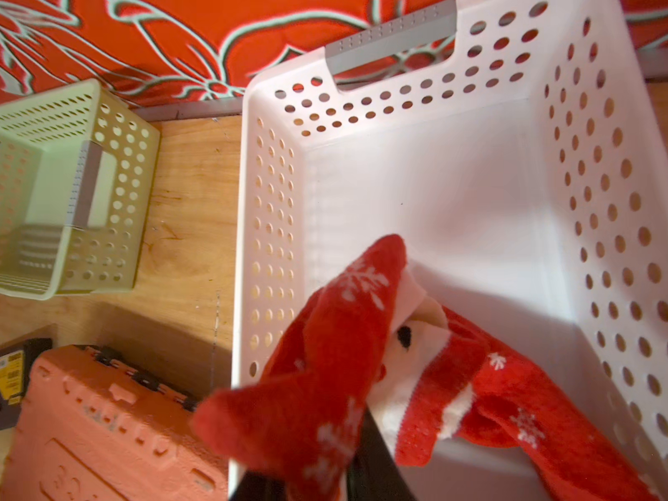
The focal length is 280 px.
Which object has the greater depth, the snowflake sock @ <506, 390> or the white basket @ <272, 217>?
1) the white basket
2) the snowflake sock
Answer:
1
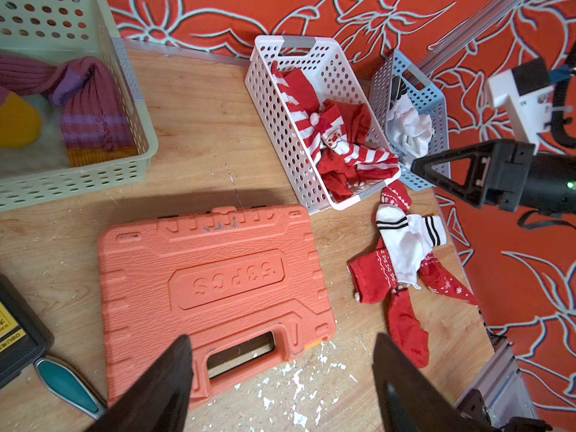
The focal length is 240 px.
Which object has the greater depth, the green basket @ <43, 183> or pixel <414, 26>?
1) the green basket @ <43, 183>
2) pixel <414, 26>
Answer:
2
